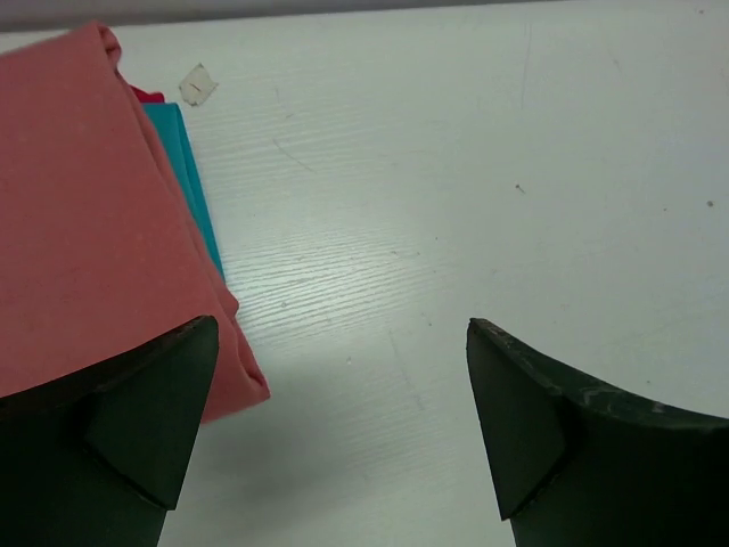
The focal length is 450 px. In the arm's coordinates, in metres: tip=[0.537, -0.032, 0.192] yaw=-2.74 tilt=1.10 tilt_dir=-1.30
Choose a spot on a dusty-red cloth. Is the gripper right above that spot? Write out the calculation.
Dusty-red cloth: pixel (107, 267)
Spot straight below the gripper: (291, 347)
Error right in the image ≈ -0.099 m
Error up in the image ≈ 0.036 m
Image right, in the arm's axes = (cos(yaw), sin(yaw)) = (cos(-2.74), sin(-2.74)) = (-0.920, -0.391)
Image up, in the arm's axes = (-sin(yaw), cos(yaw)) = (0.391, -0.920)
Move = error right * image right + error up * image up = -0.099 * (-0.920, -0.391) + 0.036 * (0.391, -0.920) = (0.105, 0.006) m
Target = tip + move = (0.537, -0.032) + (0.105, 0.006) = (0.642, -0.026) m
Distance to move = sqrt(0.105^2 + 0.006^2) = 0.105 m
Lined up (within 0.02 m)? 0.105 >= 0.02, so no
